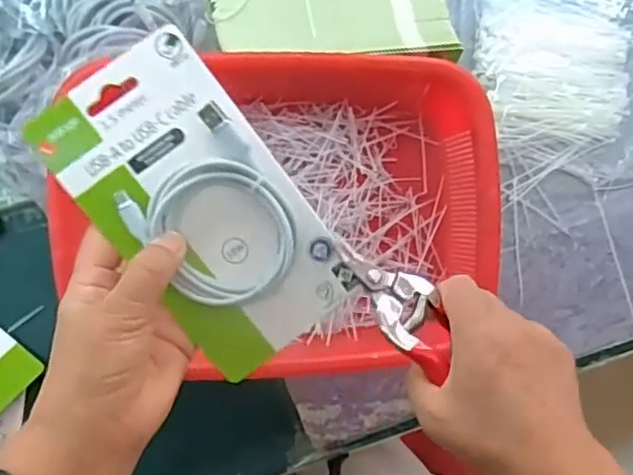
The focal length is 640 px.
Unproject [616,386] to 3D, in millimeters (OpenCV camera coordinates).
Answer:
(1105, 547, 2196)

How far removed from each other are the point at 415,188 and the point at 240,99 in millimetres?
168

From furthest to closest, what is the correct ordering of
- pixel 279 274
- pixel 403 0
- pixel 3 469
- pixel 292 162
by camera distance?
pixel 292 162, pixel 403 0, pixel 279 274, pixel 3 469

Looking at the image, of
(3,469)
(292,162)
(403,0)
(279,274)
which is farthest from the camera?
(292,162)

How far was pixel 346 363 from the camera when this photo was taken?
50.3 cm

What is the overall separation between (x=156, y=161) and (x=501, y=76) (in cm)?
35.4

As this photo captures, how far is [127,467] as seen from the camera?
1.106 ft

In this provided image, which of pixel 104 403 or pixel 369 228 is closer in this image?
pixel 104 403

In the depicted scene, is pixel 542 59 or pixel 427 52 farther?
pixel 542 59

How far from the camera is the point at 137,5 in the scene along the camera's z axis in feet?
1.636

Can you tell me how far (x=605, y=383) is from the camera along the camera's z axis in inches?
88.21

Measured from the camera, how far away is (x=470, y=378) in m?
0.338

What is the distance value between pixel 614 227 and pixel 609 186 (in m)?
0.041

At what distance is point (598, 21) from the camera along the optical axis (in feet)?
1.942

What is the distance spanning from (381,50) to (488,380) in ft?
0.939

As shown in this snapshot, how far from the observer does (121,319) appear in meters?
0.327

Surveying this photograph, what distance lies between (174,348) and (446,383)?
0.154 metres

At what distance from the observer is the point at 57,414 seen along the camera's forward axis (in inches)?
12.26

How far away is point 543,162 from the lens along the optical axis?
58.6 centimetres

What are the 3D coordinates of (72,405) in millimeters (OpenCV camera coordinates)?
(-113, 80, 311)

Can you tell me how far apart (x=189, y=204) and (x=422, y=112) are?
277mm

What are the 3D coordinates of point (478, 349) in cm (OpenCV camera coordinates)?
(9.1, 6.2, 34.2)

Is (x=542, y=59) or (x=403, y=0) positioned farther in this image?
(x=542, y=59)
